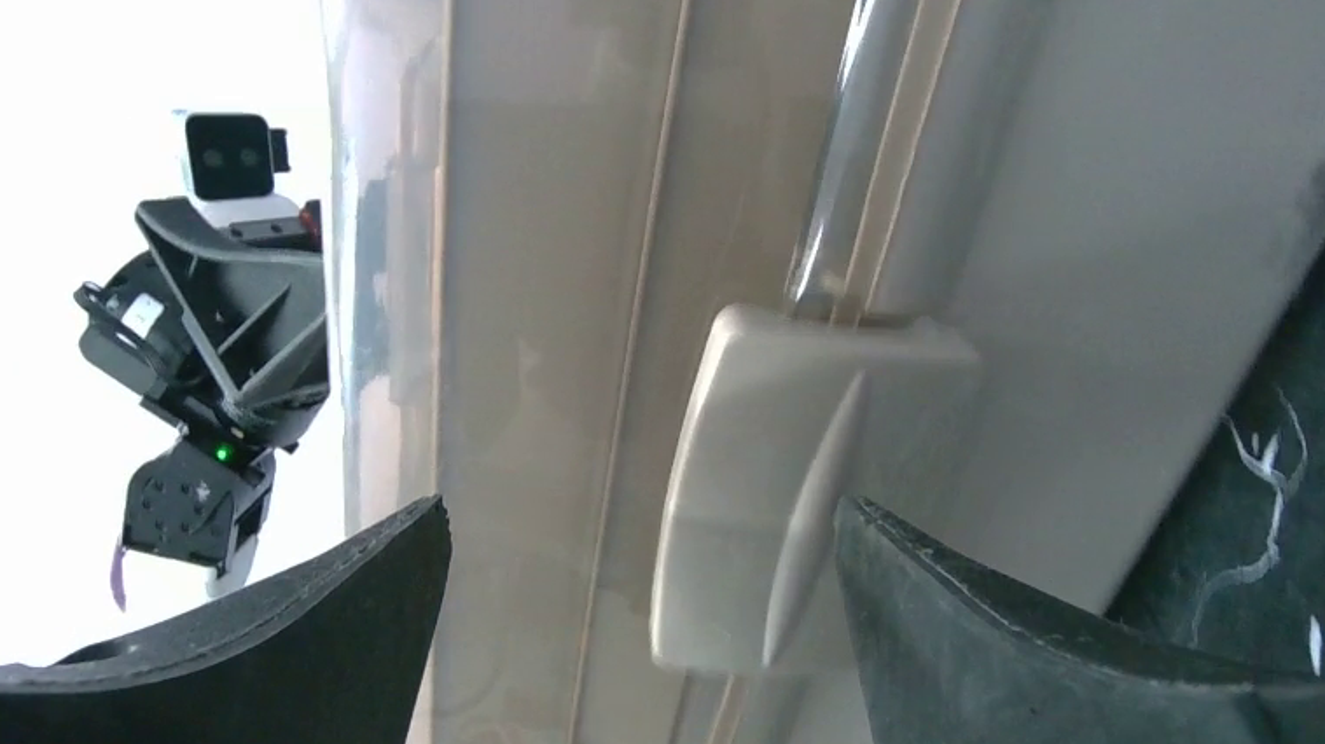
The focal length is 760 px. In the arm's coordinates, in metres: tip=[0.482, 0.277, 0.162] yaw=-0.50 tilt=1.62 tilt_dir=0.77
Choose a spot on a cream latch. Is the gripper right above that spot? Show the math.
Cream latch: pixel (782, 491)
Spot straight below the gripper: (1296, 591)
Error right in the image ≈ 0.005 m (measured in the arm's xy plane; from this camera angle, the point appears left of the landing spot)
Error up in the image ≈ 0.006 m
Image right, in the arm's axes = (cos(yaw), sin(yaw)) = (cos(-0.50), sin(-0.50)) = (0.878, -0.479)
Image up, in the arm's axes = (-sin(yaw), cos(yaw)) = (0.479, 0.878)
Move = error right × image right + error up × image up = 0.005 × (0.878, -0.479) + 0.006 × (0.479, 0.878) = (0.007, 0.003) m
New position = tip + move = (0.482, 0.277) + (0.007, 0.003) = (0.489, 0.280) m
Length of the move = √(0.007² + 0.003²) = 0.008 m
Lined up (within 0.02 m)? 0.008 < 0.02, so yes
